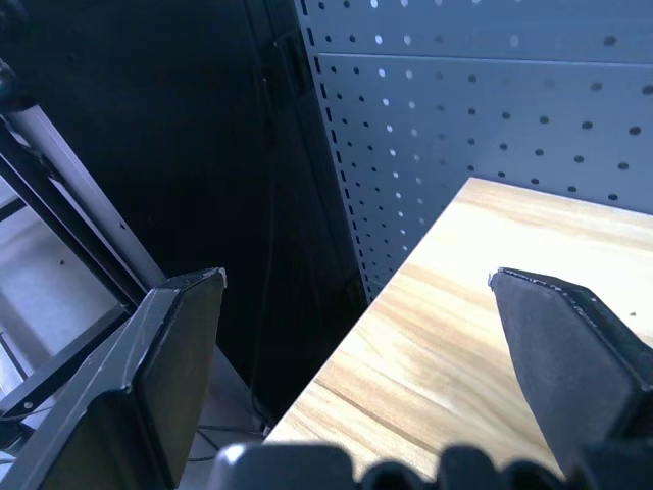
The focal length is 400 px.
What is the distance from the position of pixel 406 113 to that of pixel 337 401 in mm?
257

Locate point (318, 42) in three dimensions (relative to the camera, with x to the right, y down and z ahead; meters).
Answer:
(-0.007, -0.195, 0.379)

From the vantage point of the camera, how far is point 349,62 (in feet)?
1.225

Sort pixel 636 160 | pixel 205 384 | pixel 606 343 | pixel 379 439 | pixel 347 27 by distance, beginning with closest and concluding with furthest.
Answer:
1. pixel 606 343
2. pixel 205 384
3. pixel 379 439
4. pixel 636 160
5. pixel 347 27

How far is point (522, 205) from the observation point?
298mm

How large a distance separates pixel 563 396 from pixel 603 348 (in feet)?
0.050

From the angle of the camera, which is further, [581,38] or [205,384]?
[581,38]

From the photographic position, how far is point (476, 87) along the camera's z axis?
29.1 cm

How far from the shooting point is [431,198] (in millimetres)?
417

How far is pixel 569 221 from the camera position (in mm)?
276

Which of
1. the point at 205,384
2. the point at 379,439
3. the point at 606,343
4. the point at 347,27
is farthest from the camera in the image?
the point at 347,27

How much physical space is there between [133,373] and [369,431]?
0.173 metres

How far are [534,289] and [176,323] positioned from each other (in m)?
0.074

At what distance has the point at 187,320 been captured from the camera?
0.077 m

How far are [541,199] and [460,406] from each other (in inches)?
6.92

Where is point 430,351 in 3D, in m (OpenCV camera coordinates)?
(0.060, 0.060, 0.232)

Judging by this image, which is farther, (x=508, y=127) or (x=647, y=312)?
(x=508, y=127)

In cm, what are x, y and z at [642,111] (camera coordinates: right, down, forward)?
(18.3, -7.9, 22.8)

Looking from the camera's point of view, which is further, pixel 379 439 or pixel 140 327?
pixel 379 439

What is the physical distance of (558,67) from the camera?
24.4 cm

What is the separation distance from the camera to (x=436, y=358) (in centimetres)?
22.8

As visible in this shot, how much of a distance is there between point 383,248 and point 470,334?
0.316m

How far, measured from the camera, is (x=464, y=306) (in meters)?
0.248
